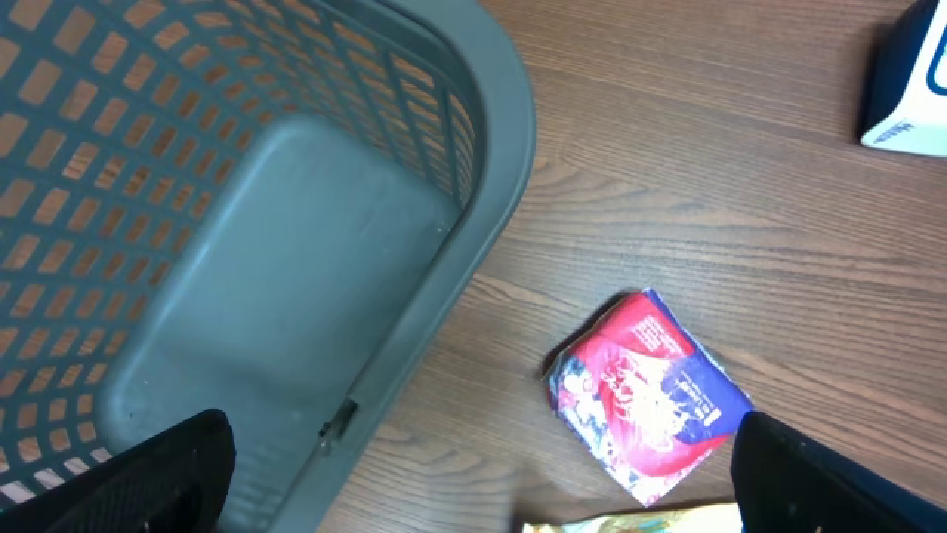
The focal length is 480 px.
Q1. After a horizontal flip of this photo, the gripper would be on which side of the packet at (645, 399): right or left?
A1. Right

Q2. To tow the grey basket at (268, 148) toward the nearer side edge of the picture, do you pull it left?
A2. Yes

